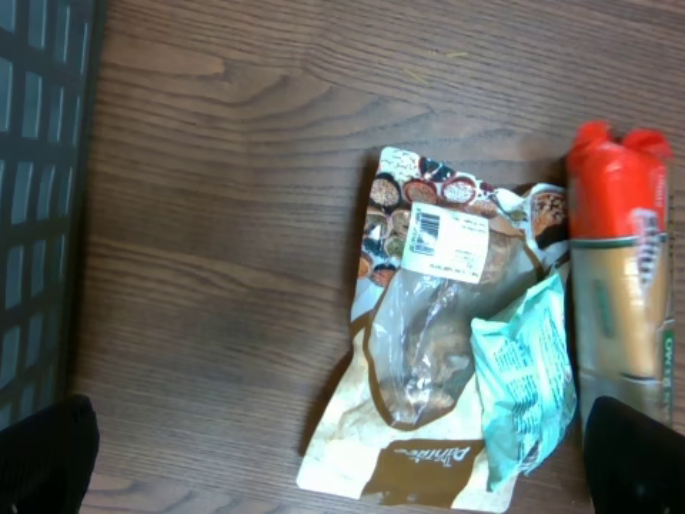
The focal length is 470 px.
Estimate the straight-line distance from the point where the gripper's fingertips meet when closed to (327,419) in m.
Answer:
0.217

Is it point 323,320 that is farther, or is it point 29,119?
point 323,320

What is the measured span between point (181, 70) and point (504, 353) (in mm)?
258

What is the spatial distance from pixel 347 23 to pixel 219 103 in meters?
0.093

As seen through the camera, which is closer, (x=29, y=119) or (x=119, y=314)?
(x=29, y=119)

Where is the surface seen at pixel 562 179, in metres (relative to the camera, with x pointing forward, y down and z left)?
(0.305, -0.051, -0.144)

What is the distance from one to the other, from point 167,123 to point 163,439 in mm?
209

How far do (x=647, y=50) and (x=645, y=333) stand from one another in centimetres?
18.0

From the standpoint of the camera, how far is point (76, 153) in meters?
0.262

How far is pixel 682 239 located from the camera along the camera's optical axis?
315 mm

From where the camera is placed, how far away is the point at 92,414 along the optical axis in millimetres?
92

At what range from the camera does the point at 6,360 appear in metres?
0.209

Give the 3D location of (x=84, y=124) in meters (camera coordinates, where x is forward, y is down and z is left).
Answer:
(0.270, -0.078, 0.152)

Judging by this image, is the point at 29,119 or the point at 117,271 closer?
the point at 29,119

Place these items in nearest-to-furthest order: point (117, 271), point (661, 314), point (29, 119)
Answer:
point (29, 119), point (661, 314), point (117, 271)

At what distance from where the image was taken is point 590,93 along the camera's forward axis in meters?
0.299

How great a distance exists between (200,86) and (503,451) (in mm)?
297

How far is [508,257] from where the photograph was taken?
0.291 metres

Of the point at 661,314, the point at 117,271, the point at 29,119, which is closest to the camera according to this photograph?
the point at 29,119

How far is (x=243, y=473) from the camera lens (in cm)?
31.9

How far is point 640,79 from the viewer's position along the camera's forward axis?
30.0 cm

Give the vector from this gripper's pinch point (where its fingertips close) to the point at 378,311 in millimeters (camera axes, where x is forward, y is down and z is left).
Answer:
(185, -1, -24)

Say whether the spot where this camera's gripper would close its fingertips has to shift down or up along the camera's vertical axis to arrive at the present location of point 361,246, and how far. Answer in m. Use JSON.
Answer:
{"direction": "up", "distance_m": 0.041}

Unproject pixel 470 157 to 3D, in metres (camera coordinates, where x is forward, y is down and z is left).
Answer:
(0.299, -0.064, -0.082)

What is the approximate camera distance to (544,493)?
1.099ft

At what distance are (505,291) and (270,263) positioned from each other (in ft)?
0.493

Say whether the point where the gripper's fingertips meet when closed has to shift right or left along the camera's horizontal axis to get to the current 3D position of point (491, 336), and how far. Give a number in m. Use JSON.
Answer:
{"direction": "right", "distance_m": 0.089}
